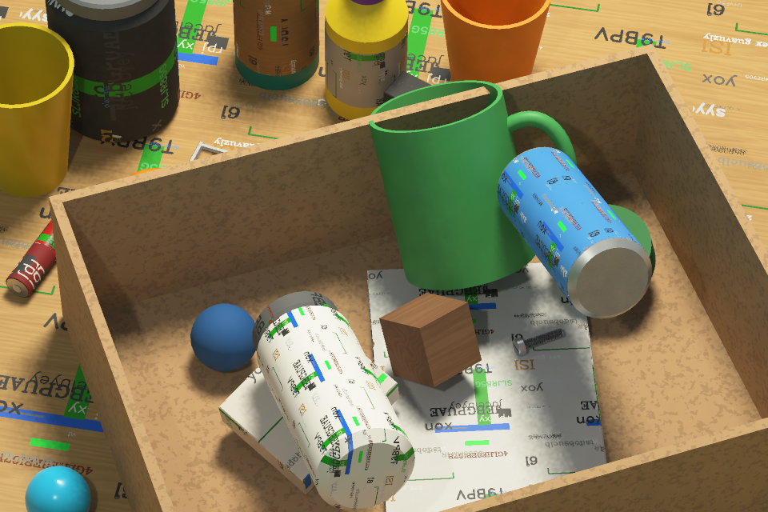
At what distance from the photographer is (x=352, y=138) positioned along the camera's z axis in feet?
6.091

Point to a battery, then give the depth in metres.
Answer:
[33,264], 1.908 metres

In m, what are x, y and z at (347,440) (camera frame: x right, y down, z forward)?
(-0.021, 0.105, 1.679)

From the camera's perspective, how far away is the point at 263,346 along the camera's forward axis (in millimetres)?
1769

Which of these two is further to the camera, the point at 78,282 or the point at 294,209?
the point at 294,209

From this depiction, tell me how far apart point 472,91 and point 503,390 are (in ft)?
0.621

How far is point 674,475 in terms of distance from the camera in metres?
1.716

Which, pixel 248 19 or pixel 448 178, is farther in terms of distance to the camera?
pixel 248 19

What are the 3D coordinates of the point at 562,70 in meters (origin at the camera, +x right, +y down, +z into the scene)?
(0.114, -0.118, 1.882)

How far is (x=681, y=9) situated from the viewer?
2.081 m

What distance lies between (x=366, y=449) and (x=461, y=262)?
0.202 m

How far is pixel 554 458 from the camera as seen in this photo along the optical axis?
182.3 cm

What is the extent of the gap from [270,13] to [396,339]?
266 millimetres

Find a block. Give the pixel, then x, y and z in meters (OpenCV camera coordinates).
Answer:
[430, 339], at (0.029, 0.051, 1.814)

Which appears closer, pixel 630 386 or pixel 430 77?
pixel 630 386

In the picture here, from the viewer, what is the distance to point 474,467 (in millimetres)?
1818

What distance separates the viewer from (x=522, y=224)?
5.876ft

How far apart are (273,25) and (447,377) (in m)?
0.296

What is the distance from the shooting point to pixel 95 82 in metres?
1.943
